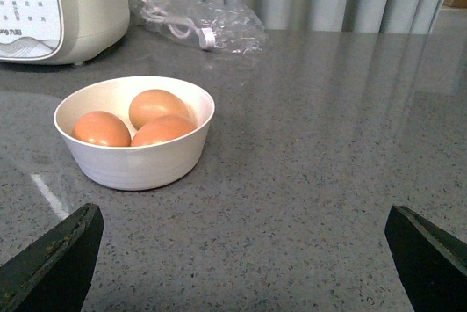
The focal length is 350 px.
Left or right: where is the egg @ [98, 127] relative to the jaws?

Left.

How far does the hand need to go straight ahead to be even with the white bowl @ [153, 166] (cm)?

11.6 centimetres.

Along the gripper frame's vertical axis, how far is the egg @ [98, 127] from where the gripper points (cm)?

5.0 centimetres down.

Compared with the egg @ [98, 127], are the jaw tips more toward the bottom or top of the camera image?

Bottom.

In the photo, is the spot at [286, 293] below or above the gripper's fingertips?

Below.

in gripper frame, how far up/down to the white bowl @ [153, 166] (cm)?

6.4 centimetres down.

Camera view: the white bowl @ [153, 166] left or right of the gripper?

Left.

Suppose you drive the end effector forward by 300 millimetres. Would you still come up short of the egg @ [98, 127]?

No.

